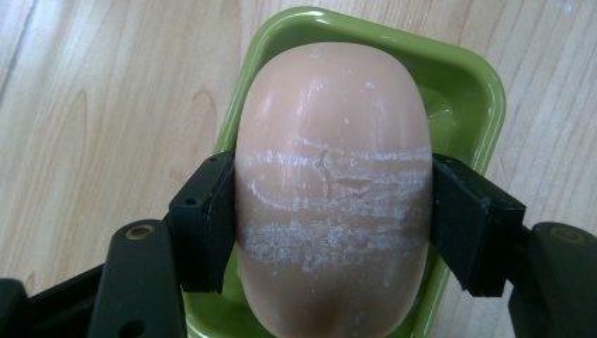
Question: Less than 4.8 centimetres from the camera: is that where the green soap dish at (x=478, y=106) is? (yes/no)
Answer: No

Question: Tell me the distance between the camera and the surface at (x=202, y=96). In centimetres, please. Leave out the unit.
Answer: 14.8

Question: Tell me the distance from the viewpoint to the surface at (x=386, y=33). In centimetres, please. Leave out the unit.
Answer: 10.3

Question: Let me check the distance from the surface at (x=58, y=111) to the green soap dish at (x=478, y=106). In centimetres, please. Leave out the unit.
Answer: 19.5

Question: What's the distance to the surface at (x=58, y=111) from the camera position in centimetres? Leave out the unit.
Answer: 15.7

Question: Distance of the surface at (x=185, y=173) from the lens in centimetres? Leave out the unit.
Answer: 14.9

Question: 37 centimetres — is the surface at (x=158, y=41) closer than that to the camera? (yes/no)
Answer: Yes

